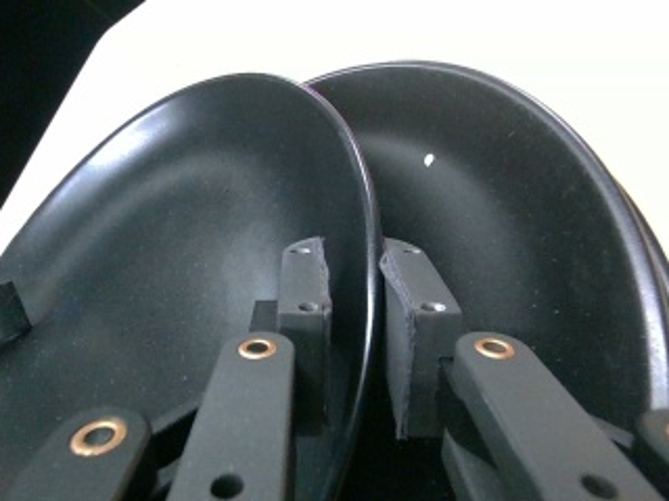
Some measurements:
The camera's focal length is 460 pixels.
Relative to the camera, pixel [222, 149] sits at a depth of 7.6 in.
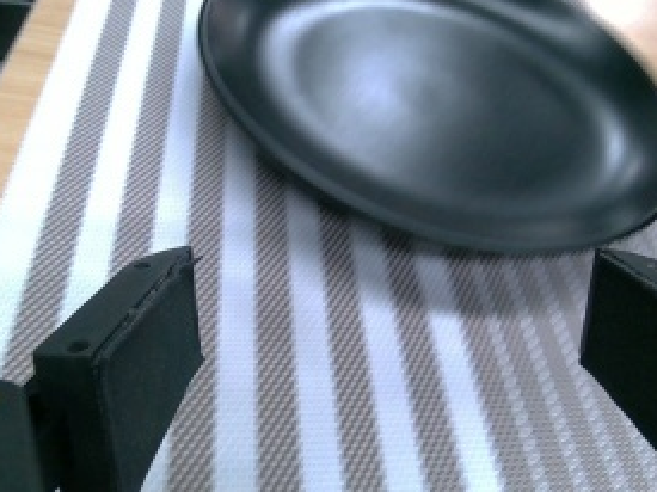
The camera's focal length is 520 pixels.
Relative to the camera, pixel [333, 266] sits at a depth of 7.0 in.
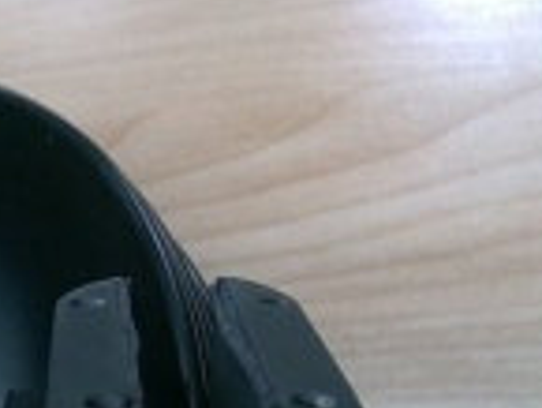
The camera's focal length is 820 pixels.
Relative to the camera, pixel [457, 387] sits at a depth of 6.2 in.
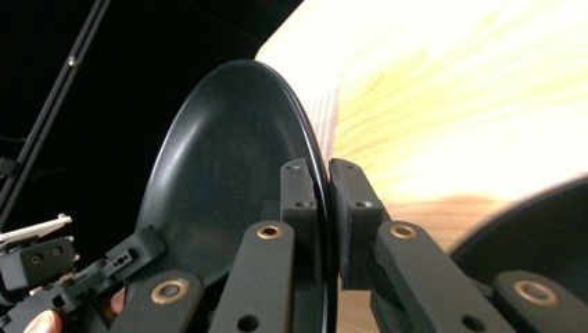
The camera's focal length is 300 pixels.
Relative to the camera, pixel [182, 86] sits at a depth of 46.9 in.
